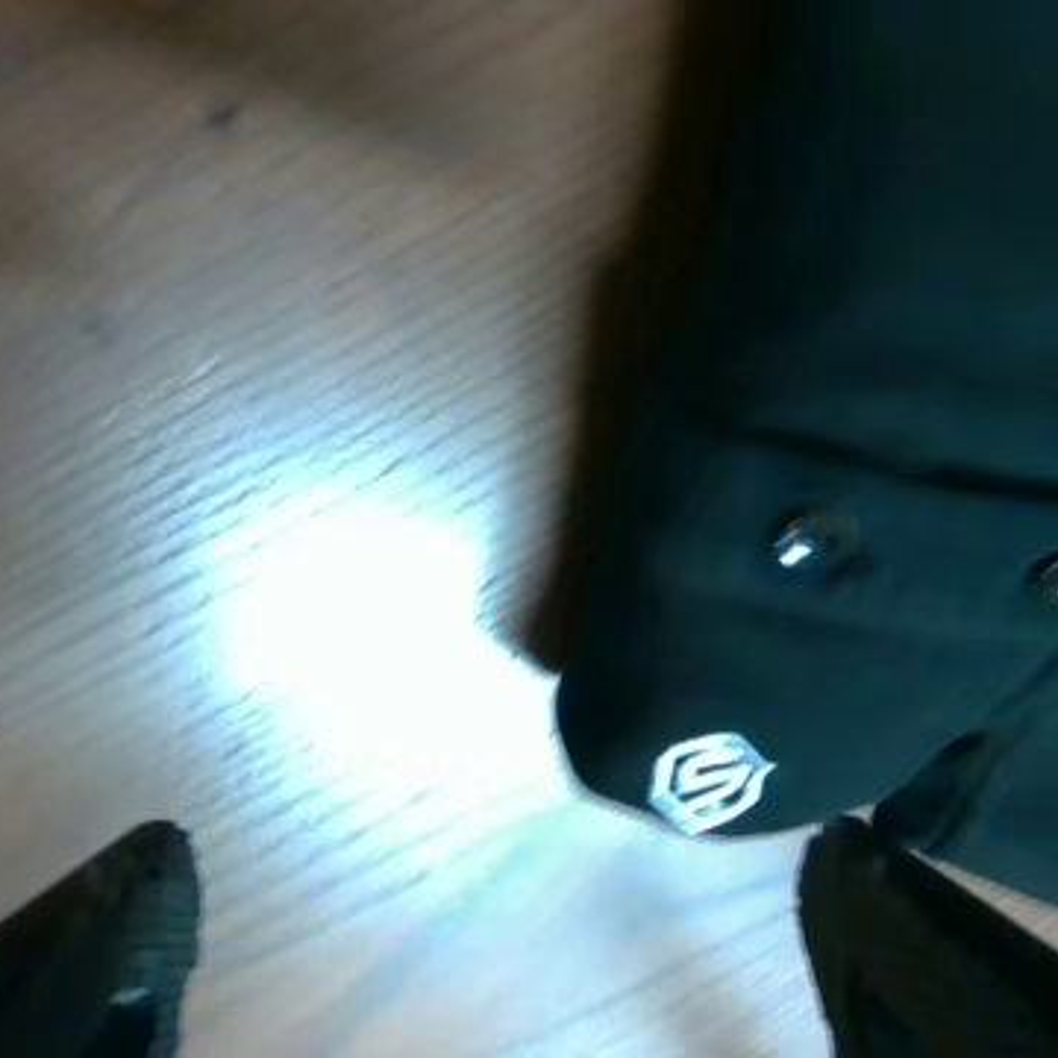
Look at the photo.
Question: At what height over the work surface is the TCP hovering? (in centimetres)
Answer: The tips are 9.7 centimeters up.

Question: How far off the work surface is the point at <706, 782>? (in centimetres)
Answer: Its height is 4.6 centimeters.

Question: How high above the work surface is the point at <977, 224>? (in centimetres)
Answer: It's 4.9 centimeters up.

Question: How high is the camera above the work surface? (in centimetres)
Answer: It's 16.7 centimeters up.

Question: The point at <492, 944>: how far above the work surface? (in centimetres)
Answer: Its height is 0.0 centimeters.

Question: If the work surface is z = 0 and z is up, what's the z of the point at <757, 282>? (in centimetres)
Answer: Its height is 3.5 centimeters.

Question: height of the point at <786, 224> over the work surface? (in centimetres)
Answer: Its height is 3.6 centimeters.

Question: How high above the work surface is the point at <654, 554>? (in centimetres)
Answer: It's 3.8 centimeters up.

